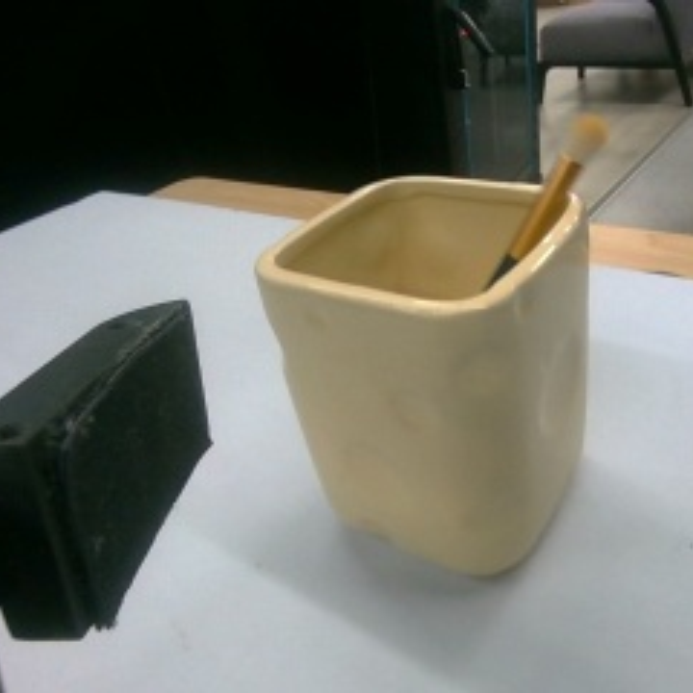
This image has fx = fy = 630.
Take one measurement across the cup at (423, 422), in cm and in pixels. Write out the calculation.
True size ≈ 13.2 cm
Endpoints: (423, 177), (423, 555)
Size in pixels = 555 − 177 = 378 px
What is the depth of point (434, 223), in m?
0.233
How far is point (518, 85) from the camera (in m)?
1.956
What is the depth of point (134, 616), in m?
0.219
